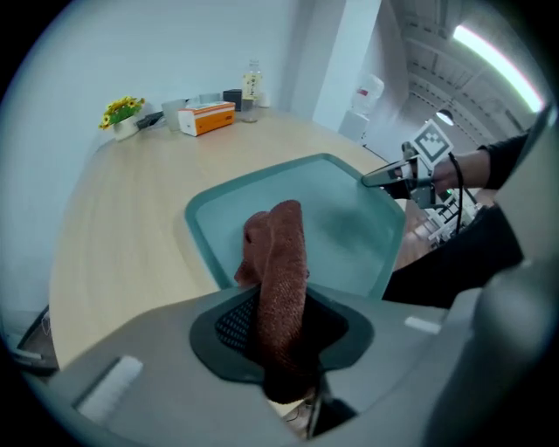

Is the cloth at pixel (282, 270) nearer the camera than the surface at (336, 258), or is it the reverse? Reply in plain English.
The cloth at pixel (282, 270) is nearer.

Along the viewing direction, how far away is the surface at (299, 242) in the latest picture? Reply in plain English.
That's 10.1 cm.

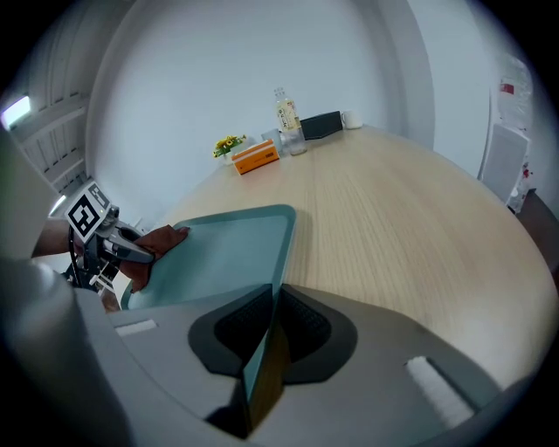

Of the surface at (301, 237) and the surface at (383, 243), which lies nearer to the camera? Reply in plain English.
Should be the surface at (383, 243).

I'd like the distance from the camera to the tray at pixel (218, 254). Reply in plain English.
About 16.6 cm from the camera.

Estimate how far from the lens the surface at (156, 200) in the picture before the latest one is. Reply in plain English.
Around 16.0 cm.

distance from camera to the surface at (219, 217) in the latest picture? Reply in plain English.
It's about 23.3 cm away.

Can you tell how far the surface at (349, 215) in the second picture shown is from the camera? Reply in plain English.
It's 14.9 cm away.

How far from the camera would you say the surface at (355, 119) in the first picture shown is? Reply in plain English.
Estimated at 112.7 cm.

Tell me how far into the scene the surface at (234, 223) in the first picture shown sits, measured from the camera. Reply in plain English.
I'd estimate 16.2 cm.

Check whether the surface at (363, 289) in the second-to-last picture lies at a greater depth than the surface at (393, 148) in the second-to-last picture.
no

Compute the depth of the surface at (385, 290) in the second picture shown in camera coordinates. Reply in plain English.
Looks like 7.9 cm.

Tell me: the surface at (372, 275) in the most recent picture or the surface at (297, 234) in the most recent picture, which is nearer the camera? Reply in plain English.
Pretty sure it's the surface at (372, 275) in the most recent picture.

